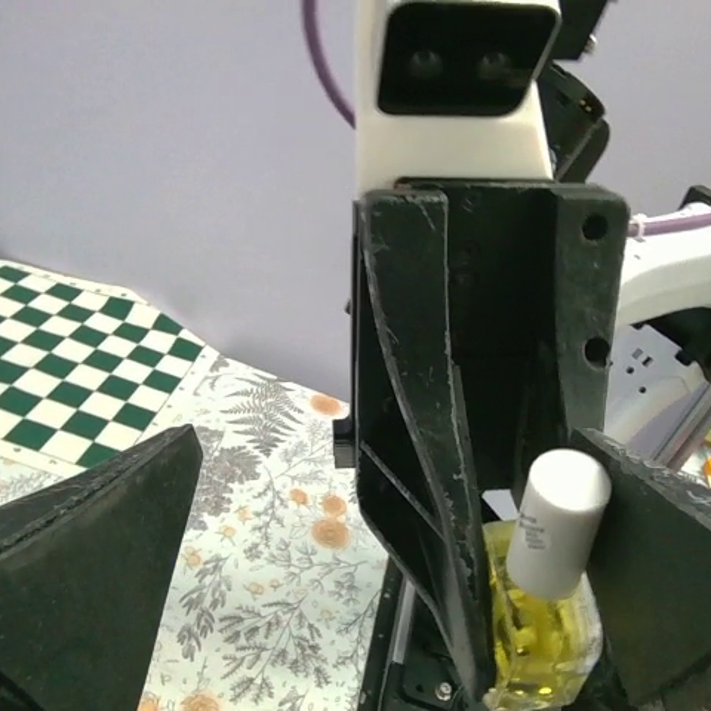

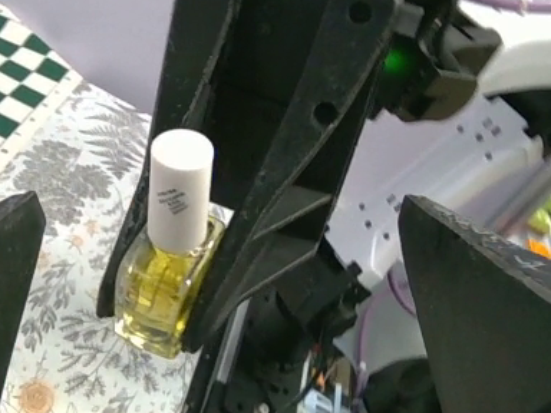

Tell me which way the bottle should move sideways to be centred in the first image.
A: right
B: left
B

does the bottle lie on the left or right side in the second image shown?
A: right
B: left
B

